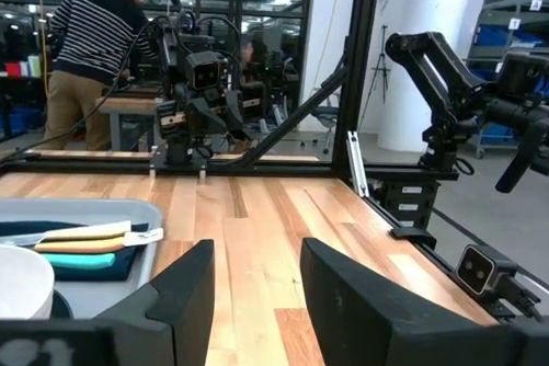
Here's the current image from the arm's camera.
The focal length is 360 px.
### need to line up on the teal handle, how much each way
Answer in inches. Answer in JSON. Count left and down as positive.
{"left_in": 7.4, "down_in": 6.0}

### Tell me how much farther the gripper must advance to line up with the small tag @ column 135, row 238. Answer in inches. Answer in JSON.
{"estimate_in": 12.0}

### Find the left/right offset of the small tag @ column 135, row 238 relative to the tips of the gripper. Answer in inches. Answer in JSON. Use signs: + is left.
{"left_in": 5.1}

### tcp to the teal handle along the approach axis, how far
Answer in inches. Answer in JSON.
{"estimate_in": 9.9}

